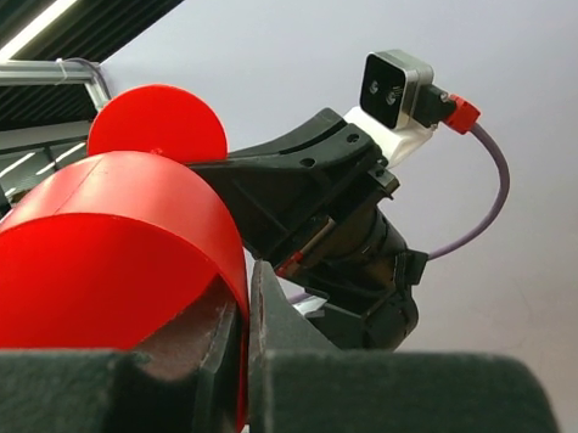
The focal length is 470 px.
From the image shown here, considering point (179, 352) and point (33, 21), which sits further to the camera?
point (33, 21)

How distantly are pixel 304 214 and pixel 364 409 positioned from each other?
0.258m

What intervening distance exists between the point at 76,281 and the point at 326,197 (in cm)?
17.0

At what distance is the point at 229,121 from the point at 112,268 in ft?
2.347

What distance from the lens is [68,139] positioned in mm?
4558

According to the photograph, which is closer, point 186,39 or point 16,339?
point 16,339

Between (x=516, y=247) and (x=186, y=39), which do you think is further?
(x=186, y=39)

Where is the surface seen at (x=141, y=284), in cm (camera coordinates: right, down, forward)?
(-4.9, 2.2, 15.5)

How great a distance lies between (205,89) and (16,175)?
3.955m

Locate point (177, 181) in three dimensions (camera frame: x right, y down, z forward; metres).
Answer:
(-0.032, -0.010, 0.136)

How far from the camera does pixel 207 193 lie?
0.141 metres

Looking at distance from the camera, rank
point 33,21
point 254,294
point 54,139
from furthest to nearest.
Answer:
1. point 54,139
2. point 33,21
3. point 254,294

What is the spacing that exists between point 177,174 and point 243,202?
0.134 m

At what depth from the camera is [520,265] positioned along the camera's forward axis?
73.2cm

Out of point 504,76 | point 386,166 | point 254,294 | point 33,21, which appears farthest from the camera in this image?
point 33,21

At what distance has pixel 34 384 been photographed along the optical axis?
33 mm

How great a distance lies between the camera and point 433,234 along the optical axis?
76.6cm

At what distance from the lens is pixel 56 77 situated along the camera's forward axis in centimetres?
81.1

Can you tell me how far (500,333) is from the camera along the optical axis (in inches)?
30.42

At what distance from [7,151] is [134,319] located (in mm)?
4656

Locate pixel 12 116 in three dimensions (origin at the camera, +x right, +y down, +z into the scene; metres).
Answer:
(-2.436, -0.885, 4.038)

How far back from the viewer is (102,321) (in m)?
0.154

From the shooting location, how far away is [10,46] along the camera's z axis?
2.901 meters
